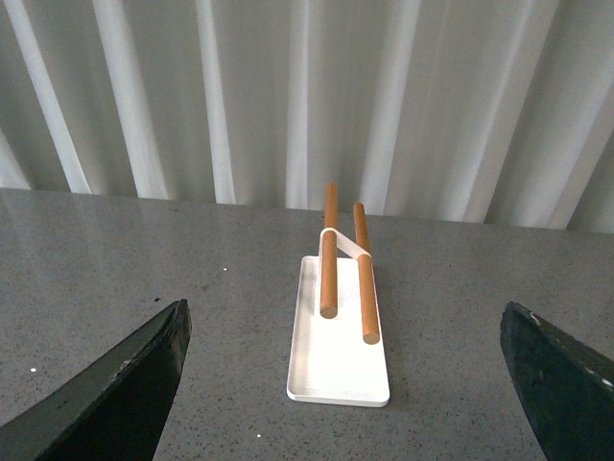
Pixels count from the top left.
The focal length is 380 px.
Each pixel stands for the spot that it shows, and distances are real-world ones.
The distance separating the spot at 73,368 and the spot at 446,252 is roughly twenty-two inches.
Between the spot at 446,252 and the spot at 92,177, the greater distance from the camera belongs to the spot at 92,177.
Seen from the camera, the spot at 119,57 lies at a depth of twenty-four inches.
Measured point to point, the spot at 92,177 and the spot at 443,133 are twenty-six inches apart.
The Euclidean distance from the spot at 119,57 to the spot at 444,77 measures twenty inches.
